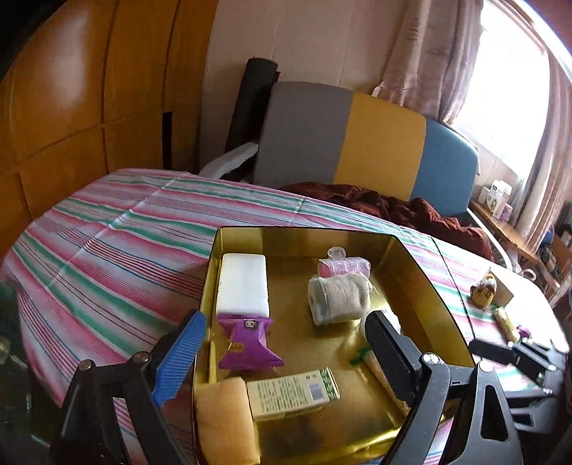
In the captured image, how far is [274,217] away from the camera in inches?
16.40

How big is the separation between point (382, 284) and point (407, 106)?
1120 mm

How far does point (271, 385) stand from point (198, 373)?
0.188 feet

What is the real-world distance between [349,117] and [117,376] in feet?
3.480

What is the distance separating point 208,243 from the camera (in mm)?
333

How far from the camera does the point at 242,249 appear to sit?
0.308 metres

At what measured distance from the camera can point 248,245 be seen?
307mm

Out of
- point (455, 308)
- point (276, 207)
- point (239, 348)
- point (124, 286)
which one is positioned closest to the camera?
point (239, 348)

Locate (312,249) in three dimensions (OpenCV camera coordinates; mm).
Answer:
(41, -2, 328)

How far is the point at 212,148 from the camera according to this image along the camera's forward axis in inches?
49.90

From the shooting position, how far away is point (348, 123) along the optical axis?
83.1 cm

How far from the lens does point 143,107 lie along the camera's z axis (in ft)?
2.174

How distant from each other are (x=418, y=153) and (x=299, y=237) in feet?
2.926

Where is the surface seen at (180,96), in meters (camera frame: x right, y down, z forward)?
(-0.558, -0.825, 0.860)

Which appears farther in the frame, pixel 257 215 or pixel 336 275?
pixel 257 215

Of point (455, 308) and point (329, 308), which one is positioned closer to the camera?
point (329, 308)

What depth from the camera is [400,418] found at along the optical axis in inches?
6.07

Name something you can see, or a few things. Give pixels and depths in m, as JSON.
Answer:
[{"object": "rolled sock", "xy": [338, 297], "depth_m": 0.229}, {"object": "pink hair roller", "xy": [345, 267], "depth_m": 0.279}]
